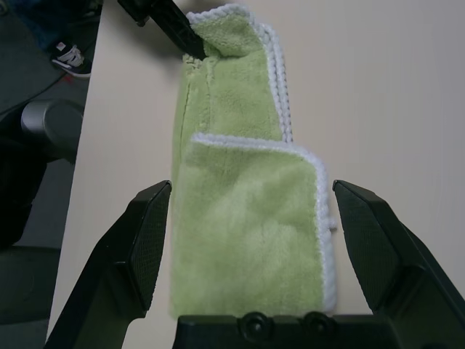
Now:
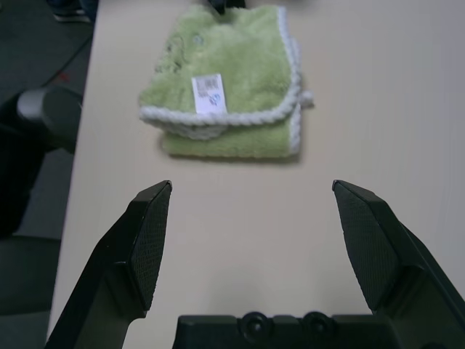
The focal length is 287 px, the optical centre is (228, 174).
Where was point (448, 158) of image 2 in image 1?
[443, 169]
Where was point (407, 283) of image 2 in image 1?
on the gripper
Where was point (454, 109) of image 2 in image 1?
[446, 119]
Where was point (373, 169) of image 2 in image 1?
[368, 184]
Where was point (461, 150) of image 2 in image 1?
[455, 160]
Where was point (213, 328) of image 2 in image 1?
on the gripper
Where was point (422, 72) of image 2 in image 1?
[412, 84]
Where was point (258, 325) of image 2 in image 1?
on the gripper
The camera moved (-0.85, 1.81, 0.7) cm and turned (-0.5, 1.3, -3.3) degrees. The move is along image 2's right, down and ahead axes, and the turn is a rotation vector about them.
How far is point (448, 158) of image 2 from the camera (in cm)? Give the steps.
In image 1: (443, 169)
Lens distortion: small
Corrected for the turn = (443, 169) rotated by (0.5, -1.3, 3.3) degrees = (433, 179)
Shift in y = 179 − 158 = 21 px
Pixels from centre = 179 − 174 = 5 px
Depth = (focal length × move down − pixels from centre × move ahead) ÷ shift = (287 × 1.81 − 5 × 0.7) ÷ 21 = (519.47 − 3.5) ÷ 21 = 515.97 ÷ 21 = 24.6 cm
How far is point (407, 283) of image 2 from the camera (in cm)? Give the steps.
In image 1: it moves with the camera, so can't triangulate
Depth ≈ 7.7 cm
